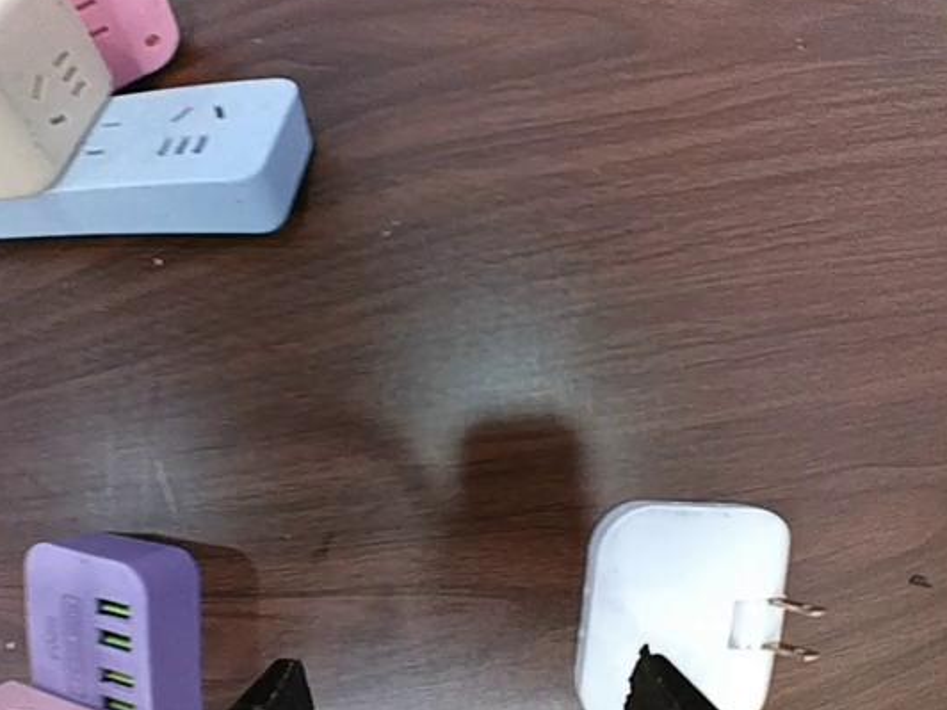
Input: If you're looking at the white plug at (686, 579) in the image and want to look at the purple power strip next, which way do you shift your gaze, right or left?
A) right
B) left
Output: B
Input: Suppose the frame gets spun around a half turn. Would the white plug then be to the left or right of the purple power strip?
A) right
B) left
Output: B
